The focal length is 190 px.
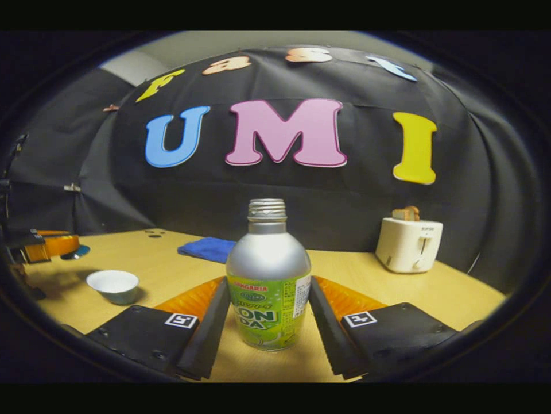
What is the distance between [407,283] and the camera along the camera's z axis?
30.2 centimetres

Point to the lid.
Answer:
(76, 252)

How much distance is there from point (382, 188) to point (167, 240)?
29.37 inches

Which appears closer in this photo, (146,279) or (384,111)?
(146,279)

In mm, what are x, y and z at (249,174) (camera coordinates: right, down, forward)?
(-78, -113, 547)

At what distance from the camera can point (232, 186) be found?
22.28 inches

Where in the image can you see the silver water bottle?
[268,287]

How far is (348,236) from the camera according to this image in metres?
0.548

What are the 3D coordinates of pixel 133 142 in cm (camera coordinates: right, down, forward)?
(-60.0, -32.0, 55.3)

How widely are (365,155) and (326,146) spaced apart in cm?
12.1

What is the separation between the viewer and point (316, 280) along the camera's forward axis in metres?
0.133

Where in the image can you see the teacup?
(113, 285)

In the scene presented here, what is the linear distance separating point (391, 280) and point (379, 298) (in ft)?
0.329

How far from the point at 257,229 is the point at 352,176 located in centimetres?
46.2

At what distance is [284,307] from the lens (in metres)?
0.111

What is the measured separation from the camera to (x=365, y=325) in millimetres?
64

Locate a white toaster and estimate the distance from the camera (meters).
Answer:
(408, 244), 0.349 meters

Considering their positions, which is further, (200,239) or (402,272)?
(200,239)

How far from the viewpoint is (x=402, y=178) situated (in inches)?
18.33

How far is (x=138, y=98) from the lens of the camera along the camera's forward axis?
0.501m

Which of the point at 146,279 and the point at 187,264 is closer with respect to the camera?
the point at 146,279
